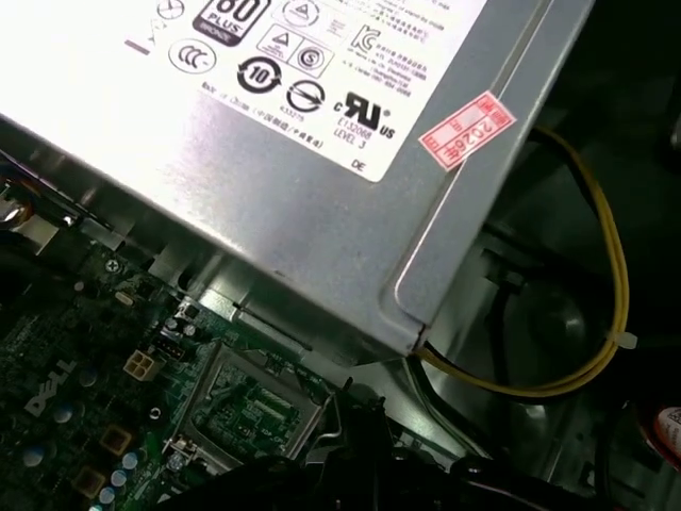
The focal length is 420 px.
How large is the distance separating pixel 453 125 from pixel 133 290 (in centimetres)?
18.0

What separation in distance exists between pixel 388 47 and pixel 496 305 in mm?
171

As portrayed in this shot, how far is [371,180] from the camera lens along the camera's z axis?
6.2 cm

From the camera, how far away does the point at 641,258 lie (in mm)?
168

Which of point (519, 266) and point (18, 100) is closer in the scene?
point (18, 100)

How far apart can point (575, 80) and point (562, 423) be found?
15.5 centimetres

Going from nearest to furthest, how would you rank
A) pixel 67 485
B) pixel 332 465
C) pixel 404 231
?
pixel 404 231
pixel 332 465
pixel 67 485

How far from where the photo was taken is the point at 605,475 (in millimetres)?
132

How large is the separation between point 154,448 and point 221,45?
17.2 centimetres

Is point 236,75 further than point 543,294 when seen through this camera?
No

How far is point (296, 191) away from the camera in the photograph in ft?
0.201

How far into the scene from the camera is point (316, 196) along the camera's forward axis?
6.1 centimetres

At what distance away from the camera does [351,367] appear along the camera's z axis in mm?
200

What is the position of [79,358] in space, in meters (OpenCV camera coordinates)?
(-0.118, 0.044, 0.188)

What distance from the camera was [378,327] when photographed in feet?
0.186

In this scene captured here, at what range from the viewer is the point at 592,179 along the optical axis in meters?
0.133

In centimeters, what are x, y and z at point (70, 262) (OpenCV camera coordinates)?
(-12.4, 0.1, 19.1)

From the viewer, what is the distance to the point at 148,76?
65 millimetres

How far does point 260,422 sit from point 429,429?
77 millimetres

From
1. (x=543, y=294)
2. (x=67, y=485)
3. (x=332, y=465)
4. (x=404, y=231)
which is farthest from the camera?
(x=543, y=294)

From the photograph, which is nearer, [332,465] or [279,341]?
[332,465]

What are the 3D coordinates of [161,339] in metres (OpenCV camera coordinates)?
(-0.082, 0.036, 0.191)

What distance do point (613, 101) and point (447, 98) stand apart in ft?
0.274
